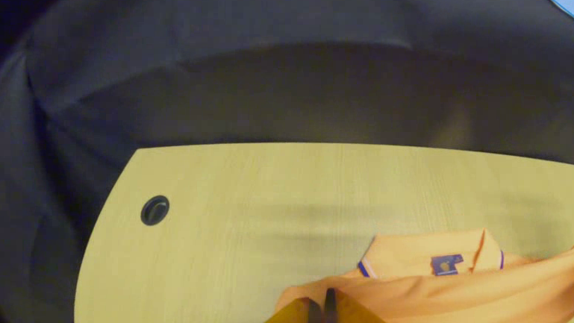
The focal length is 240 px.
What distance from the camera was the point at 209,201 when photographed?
13.52 inches

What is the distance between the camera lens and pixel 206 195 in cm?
35.4

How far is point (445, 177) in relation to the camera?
0.308m

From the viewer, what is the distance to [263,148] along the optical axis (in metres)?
0.408

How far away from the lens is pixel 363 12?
191 mm

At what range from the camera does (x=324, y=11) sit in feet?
0.654

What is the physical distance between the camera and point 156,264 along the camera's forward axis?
0.278m

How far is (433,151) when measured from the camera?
34.7 cm
